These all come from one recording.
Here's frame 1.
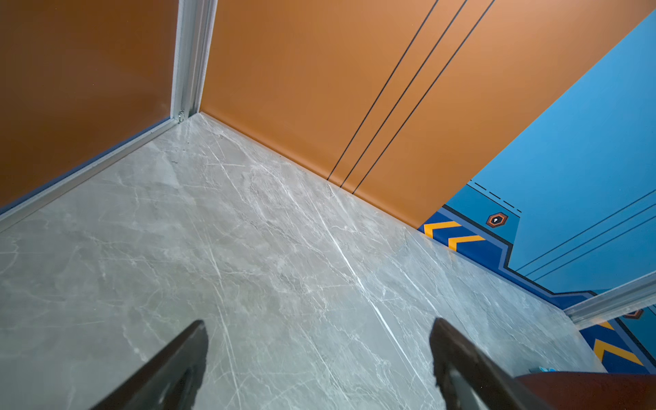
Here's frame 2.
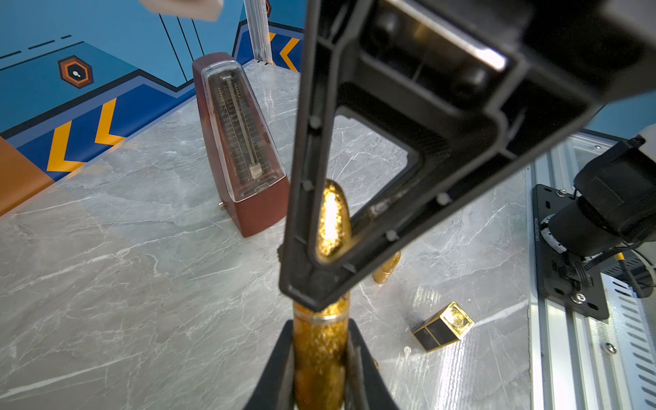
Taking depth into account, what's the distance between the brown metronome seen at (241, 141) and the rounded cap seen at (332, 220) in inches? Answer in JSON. {"result_in": 8.5}
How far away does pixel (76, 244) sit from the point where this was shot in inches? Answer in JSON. {"result_in": 12.7}
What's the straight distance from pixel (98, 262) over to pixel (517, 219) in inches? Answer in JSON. {"result_in": 24.2}
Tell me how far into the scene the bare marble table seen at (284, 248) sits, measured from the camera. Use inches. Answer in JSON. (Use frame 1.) {"result_in": 13.4}
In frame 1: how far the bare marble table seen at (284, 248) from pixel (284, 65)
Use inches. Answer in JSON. {"result_in": 12.7}
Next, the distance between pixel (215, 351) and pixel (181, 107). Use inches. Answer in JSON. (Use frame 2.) {"result_in": 19.5}
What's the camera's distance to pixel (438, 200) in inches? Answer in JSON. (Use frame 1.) {"result_in": 22.0}
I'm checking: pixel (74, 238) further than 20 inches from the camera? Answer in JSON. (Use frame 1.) {"result": false}
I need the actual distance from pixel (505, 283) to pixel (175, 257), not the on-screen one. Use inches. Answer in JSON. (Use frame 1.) {"result_in": 30.0}
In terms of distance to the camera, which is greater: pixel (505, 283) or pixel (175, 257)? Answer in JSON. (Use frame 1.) {"result": "pixel (505, 283)"}
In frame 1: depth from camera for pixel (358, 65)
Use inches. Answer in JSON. {"result_in": 16.6}
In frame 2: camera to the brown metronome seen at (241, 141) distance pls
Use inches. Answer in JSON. {"result_in": 10.2}
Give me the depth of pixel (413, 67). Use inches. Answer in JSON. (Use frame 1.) {"result_in": 16.3}
